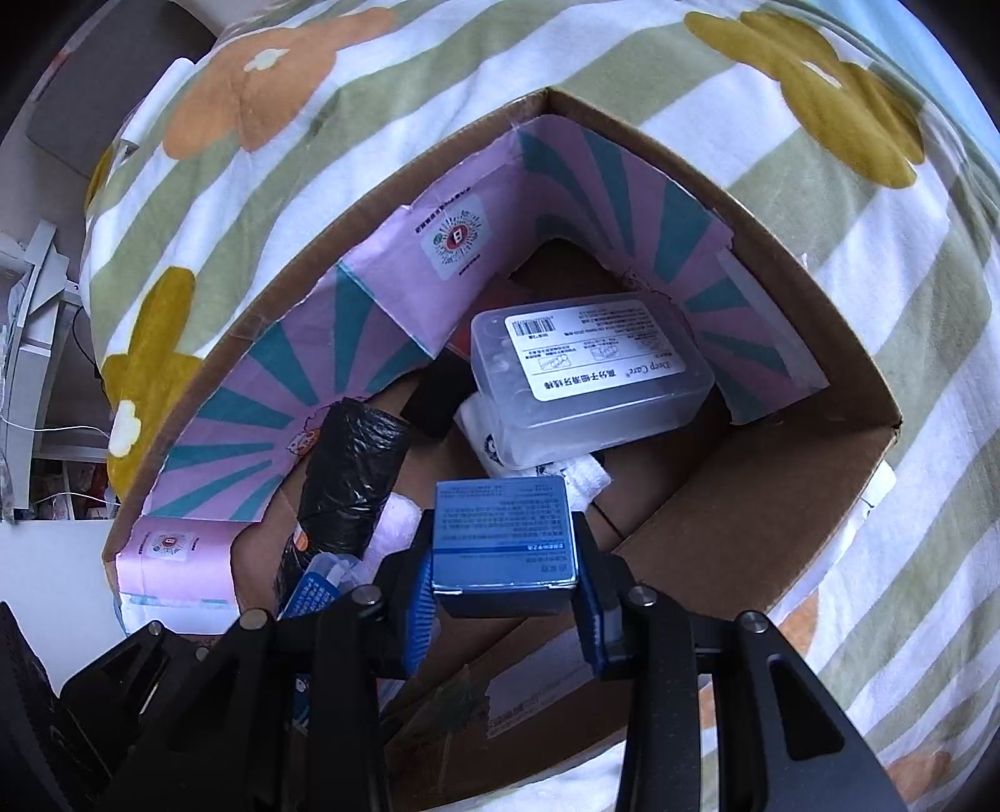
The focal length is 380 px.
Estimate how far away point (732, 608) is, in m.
0.081
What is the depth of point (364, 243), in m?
0.108
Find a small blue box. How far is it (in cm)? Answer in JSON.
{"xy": [505, 548], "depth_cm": 9.3}
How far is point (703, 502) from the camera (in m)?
0.134
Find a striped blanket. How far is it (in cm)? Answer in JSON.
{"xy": [195, 260], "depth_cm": 23.6}
